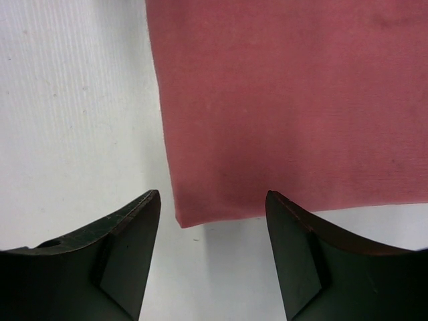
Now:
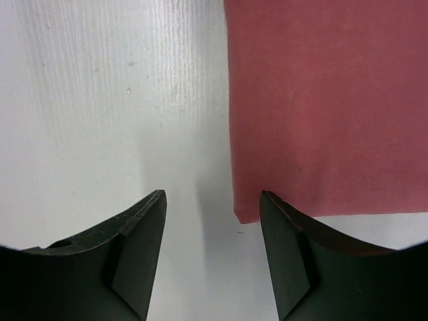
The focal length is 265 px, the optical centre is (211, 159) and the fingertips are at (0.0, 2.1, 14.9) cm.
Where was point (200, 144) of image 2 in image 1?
[152, 159]
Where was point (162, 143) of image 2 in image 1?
[118, 159]
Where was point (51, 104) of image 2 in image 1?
[16, 128]
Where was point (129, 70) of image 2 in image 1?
[83, 94]
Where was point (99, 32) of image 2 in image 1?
[54, 61]
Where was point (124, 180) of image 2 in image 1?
[86, 195]
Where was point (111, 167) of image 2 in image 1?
[74, 183]
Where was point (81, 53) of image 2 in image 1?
[40, 80]
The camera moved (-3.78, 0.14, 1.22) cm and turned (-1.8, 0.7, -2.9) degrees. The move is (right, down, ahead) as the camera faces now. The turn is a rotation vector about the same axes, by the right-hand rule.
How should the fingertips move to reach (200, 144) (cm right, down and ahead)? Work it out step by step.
In image 1: (152, 159)
Lens distortion: small
Corrected for the turn = (152, 159) rotated by (1.8, -0.7, 2.9) degrees = (149, 148)
Shift in x = 149 - 200 = -51 px
Pixels from centre = 149 - 211 = -62 px
Depth = (focal length * move right - pixels from centre * move ahead) / shift = (265 * (-3.78) - (-62) * 1.22) / (-51) = (-1001.7 - (-75.64)) / (-51) = -926.06 / (-51) = 18.2 cm
Right of the camera = (x - centre x) * depth / focal length = (200 - 211) * 18.2 / 265 = -0.8 cm
Down from the camera = (y - centre y) * depth / focal length = (144 - 159) * 18.2 / 265 = -1.0 cm
Offset = (right, down, depth) - fingertips = (-0.8, -1.0, 18.2) - (0.0, 2.1, 14.9) = (-0.8, -3.1, 3.3) cm
Would the fingertips close on that exact spot? no
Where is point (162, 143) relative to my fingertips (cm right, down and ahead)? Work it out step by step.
In image 1: (118, 159)
Lens distortion: small
Corrected for the turn = (118, 159) rotated by (1.8, -0.7, 2.9) degrees = (115, 146)
Shift in x = 115 - 162 = -47 px
Pixels from centre = 115 - 211 = -96 px
Depth = (focal length * move right - pixels from centre * move ahead) / shift = (265 * (-3.78) - (-96) * 1.22) / (-47) = (-1001.7 - (-117.12)) / (-47) = -884.58 / (-47) = 18.8 cm
Right of the camera = (x - centre x) * depth / focal length = (162 - 211) * 18.8 / 265 = -3.5 cm
Down from the camera = (y - centre y) * depth / focal length = (143 - 159) * 18.8 / 265 = -1.1 cm
Offset = (right, down, depth) - fingertips = (-3.5, -1.1, 18.8) - (0.0, 2.1, 14.9) = (-3.5, -3.2, 3.9) cm
Would the fingertips close on that exact spot? no
